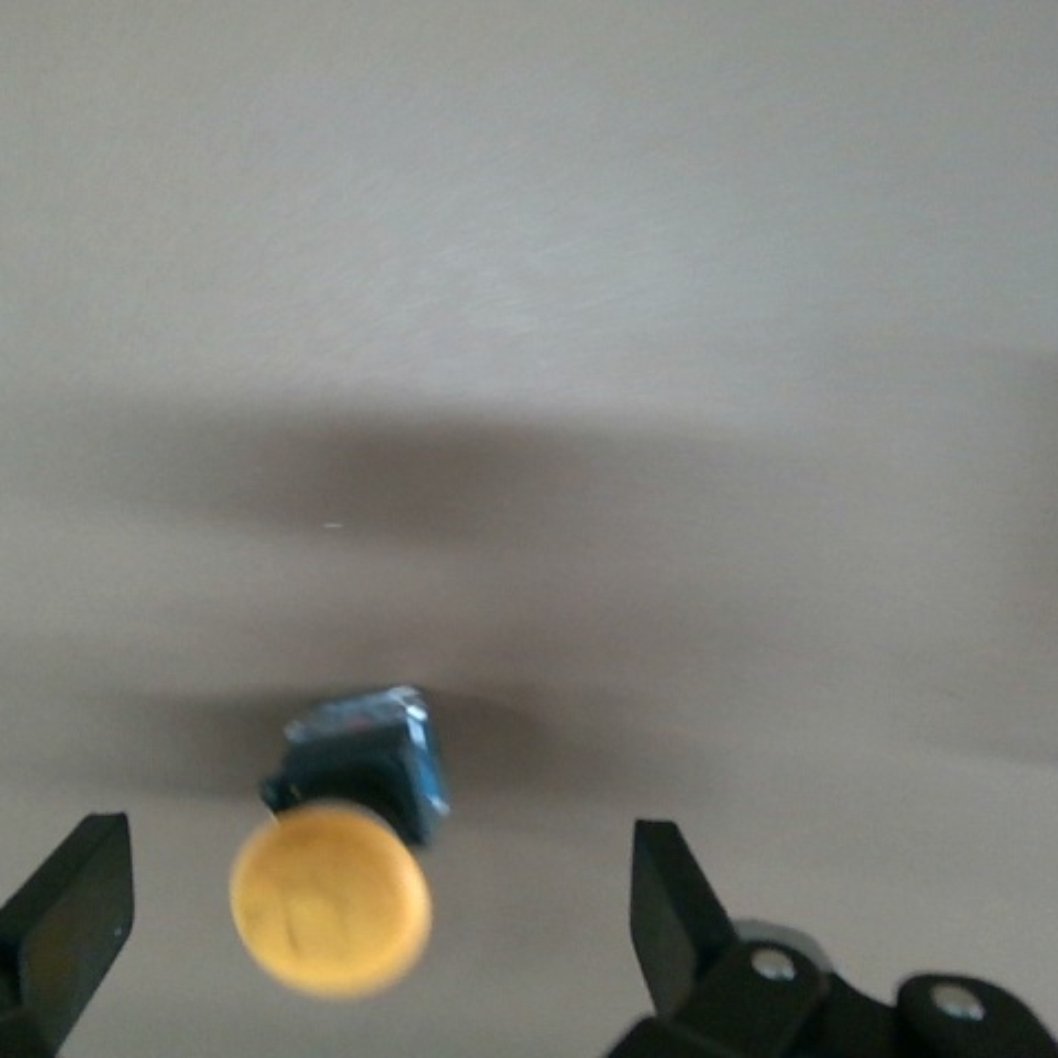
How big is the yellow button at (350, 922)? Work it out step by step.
True size ≈ 4.0 cm
Edges: (259, 831), (401, 973)
Size in the image = √((401 − 259)² + (973 − 831)²) = 201 px
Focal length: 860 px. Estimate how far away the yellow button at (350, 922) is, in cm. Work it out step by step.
Distance = focal length × true size / size in the image = 860 × 4.0 / 201 = 17.1 cm
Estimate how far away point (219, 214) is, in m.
0.217
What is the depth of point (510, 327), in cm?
22.0
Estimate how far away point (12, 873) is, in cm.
24.9
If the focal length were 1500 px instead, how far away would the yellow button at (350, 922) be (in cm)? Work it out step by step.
Distance = focal length × true size / size in the image = 1500 × 4.0 / 201 = 29.9 cm
